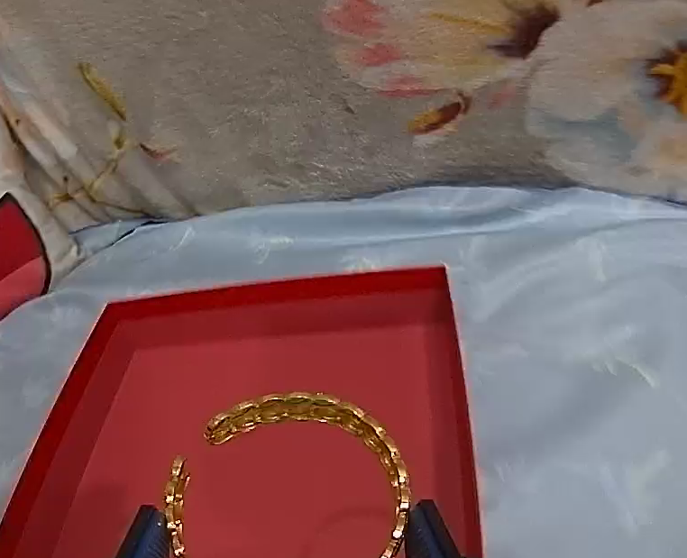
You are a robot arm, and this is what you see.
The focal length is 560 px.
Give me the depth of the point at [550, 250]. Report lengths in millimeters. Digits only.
377

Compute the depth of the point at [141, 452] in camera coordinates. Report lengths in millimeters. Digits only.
323

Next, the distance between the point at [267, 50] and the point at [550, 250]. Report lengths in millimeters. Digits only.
254

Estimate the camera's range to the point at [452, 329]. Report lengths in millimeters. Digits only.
323

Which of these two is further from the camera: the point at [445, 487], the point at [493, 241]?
point at [493, 241]

